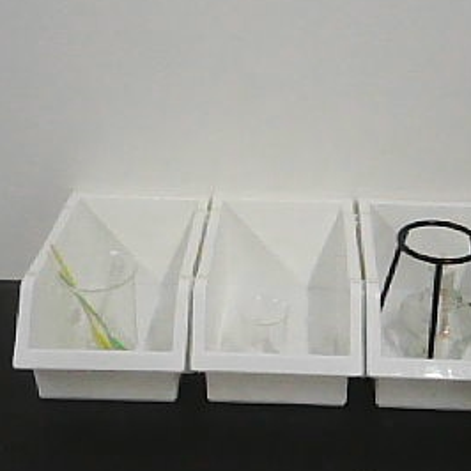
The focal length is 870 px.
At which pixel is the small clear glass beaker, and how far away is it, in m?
(264, 317), 0.928 m
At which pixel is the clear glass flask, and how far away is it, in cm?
(457, 335), 88.8 cm
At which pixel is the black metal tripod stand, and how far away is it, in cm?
(461, 255), 95.2 cm
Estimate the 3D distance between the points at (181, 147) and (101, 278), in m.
0.178
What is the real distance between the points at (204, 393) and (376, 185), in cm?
29.8
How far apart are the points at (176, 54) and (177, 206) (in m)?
0.169
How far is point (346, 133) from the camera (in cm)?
92.3
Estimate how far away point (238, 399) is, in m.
0.808
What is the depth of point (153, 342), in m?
0.900
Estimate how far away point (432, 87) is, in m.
0.897
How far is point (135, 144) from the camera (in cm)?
94.2
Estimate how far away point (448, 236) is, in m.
0.945
